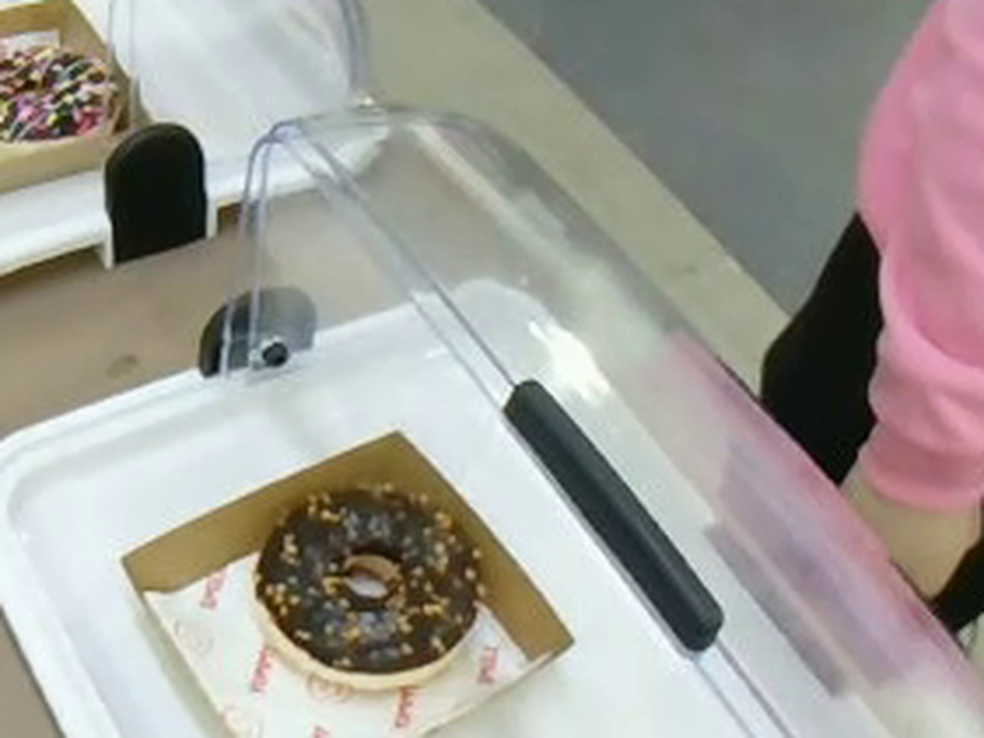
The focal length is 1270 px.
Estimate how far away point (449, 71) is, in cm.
229.4
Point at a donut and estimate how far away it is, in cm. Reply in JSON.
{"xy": [365, 578], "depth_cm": 52.2}
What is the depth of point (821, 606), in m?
0.351
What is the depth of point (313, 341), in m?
0.580
